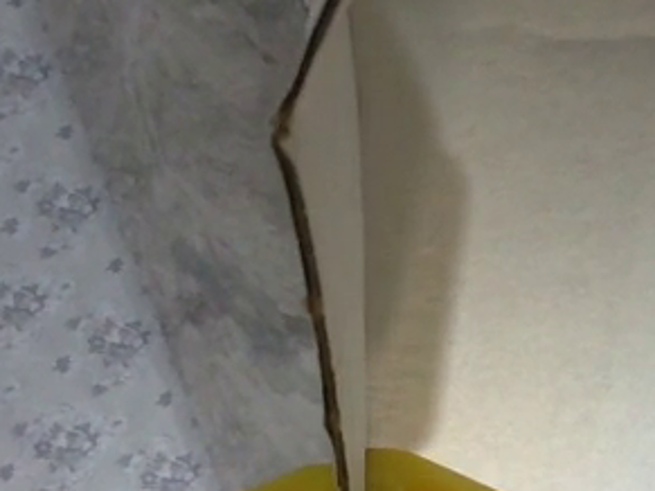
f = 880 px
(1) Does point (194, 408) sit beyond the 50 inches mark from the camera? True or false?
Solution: false
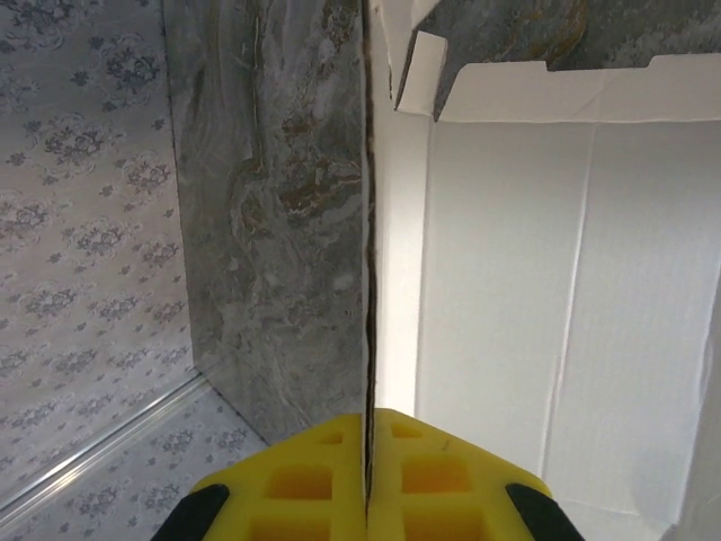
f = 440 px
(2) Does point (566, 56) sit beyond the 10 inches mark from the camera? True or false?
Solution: false
